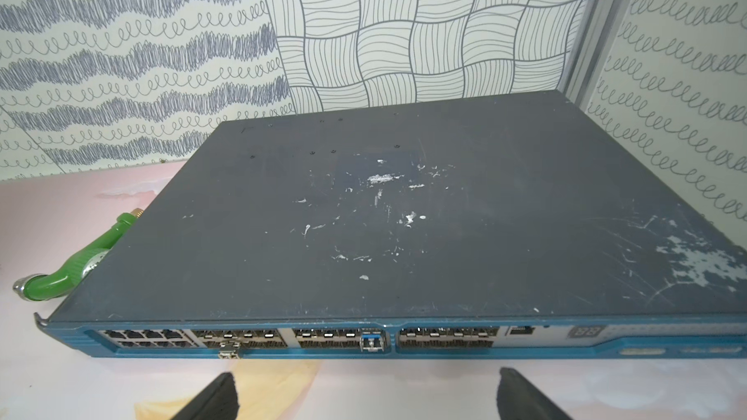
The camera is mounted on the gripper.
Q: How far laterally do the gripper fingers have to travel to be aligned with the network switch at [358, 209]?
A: Left by 0.007 meters
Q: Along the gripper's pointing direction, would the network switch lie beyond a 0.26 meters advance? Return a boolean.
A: False
